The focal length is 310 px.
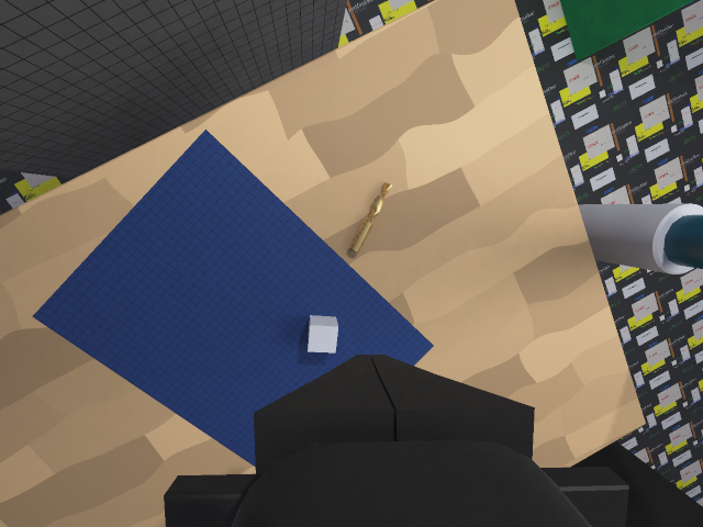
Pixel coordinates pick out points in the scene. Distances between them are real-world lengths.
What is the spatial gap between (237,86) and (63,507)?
3.043 ft

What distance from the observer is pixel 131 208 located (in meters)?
0.312

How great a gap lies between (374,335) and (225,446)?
0.224m

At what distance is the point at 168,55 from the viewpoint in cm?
60.4

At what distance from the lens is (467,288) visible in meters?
0.380

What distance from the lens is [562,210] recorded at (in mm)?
379

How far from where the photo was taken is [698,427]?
159.8 centimetres

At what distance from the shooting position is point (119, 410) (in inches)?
13.67

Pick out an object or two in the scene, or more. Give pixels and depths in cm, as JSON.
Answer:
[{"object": "cube", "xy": [322, 334], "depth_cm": 33.2}]

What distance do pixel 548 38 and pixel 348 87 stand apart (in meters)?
1.269

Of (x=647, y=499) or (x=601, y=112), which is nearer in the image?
(x=647, y=499)

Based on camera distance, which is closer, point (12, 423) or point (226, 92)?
point (12, 423)

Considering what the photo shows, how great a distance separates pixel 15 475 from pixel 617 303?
189.2 centimetres

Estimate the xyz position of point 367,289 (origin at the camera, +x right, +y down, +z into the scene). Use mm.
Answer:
(19, 30, 362)

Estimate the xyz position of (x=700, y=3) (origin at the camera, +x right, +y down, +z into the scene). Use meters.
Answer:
(1.347, -1.004, 1.190)

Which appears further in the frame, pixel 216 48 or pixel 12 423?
pixel 216 48

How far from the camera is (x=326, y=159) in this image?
329 mm

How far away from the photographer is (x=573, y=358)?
0.421m
